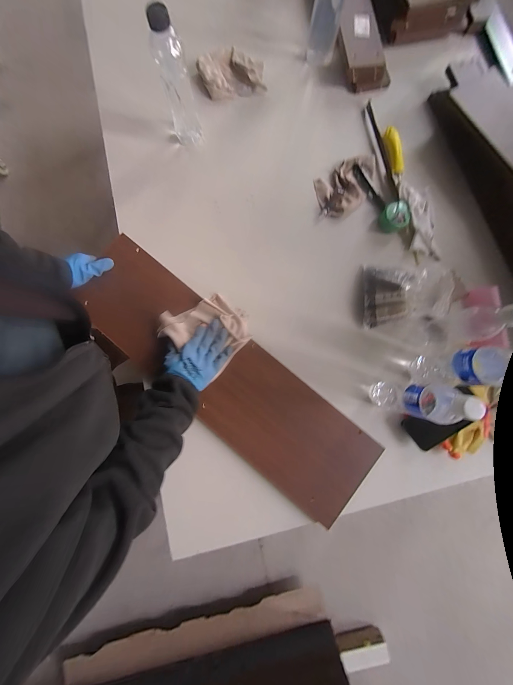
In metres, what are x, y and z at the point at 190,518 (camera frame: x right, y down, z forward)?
(-0.149, 0.396, 0.525)

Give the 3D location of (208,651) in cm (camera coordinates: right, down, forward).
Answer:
(-22.9, 147.1, 110.8)

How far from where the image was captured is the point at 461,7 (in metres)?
0.643

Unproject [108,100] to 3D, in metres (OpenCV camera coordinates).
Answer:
(-0.416, -0.679, 0.654)

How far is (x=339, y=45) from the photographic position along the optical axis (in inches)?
25.98

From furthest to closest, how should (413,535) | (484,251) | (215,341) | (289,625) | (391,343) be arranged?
(413,535)
(289,625)
(484,251)
(391,343)
(215,341)

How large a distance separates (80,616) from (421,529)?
1.830 metres

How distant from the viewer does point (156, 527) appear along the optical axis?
1368 mm

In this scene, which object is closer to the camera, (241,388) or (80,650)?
(241,388)

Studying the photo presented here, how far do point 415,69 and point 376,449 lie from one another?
1071 mm

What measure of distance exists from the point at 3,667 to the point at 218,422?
0.384 m

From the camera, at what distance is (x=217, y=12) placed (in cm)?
72.2

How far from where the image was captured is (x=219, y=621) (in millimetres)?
1156

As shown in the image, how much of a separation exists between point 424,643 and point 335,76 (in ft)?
7.578

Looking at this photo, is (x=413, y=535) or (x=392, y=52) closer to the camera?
(x=392, y=52)

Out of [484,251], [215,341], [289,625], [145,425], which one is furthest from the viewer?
[289,625]

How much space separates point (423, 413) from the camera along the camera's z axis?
396 millimetres

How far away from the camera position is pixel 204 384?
49.2cm

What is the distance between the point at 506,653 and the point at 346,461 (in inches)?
59.46

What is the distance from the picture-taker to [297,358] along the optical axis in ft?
1.861

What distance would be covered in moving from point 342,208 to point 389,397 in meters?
0.482

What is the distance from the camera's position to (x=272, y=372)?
1.747 ft

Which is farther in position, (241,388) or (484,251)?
(484,251)
